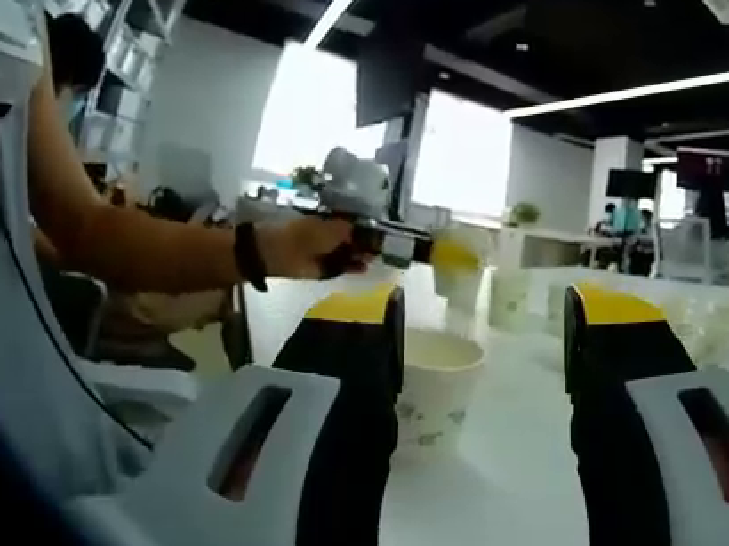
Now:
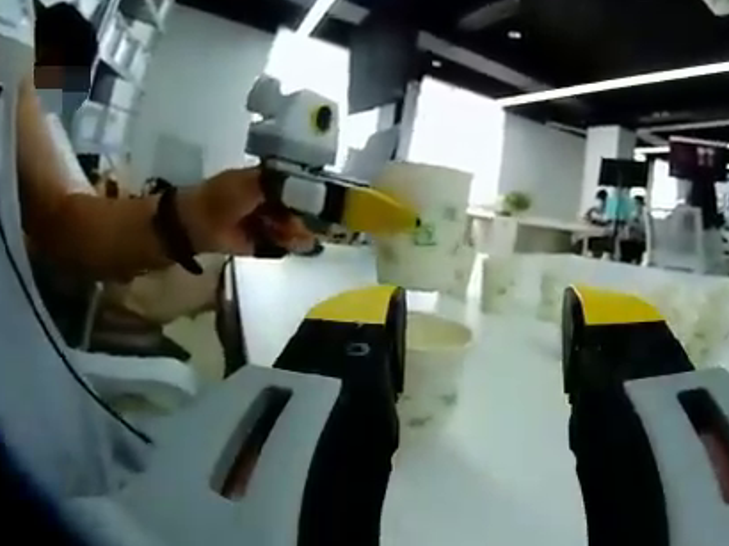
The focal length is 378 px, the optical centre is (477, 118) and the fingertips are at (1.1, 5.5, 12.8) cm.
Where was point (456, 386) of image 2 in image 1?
[465, 404]
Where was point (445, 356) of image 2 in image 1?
[455, 375]
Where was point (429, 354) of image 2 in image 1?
[439, 373]
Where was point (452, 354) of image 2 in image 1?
[462, 373]
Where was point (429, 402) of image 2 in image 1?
[438, 420]
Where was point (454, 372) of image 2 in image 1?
[463, 390]
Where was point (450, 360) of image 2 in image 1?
[460, 378]
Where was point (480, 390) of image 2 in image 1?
[489, 407]
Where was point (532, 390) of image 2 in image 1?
[540, 405]
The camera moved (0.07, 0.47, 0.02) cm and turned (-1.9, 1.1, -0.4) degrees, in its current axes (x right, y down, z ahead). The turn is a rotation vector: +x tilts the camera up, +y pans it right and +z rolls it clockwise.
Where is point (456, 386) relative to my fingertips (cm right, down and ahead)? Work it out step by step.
Same point in image 1: (465, 404)
Lens distortion: too large to triangulate
Depth by eye ~ 18.6 cm
Right of the camera ~ -1.3 cm
Down from the camera ~ 16.3 cm
From the fingertips = (right, down, depth) - fingertips = (-1.3, 16.3, 18.6) - (1.1, 5.5, 12.8) = (-2.4, 10.8, 5.8) cm
Between the fingers? no
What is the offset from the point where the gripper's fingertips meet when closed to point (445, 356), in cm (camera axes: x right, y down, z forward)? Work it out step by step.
Same point in image 1: (455, 375)
Lens distortion: too large to triangulate
Depth by eye ~ 18.0 cm
Right of the camera ~ -1.8 cm
Down from the camera ~ 13.4 cm
From the fingertips = (right, down, depth) - fingertips = (-1.8, 13.4, 18.0) - (1.1, 5.5, 12.8) = (-2.9, 7.9, 5.2) cm
Between the fingers? no
